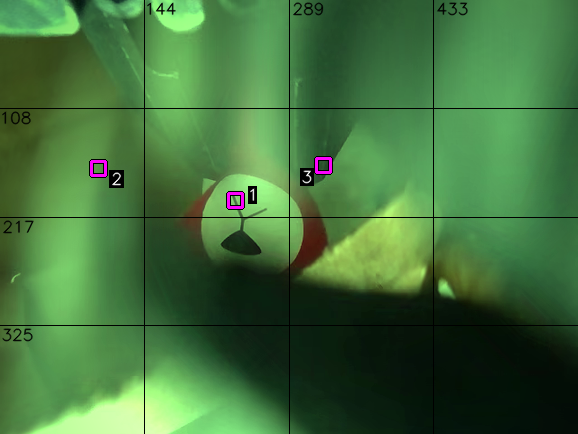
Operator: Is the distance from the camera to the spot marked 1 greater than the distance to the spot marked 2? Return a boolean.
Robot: false
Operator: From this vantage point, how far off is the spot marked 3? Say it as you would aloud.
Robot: seventy-eight millimetres
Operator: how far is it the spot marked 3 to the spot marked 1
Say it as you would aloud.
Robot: twenty-four millimetres
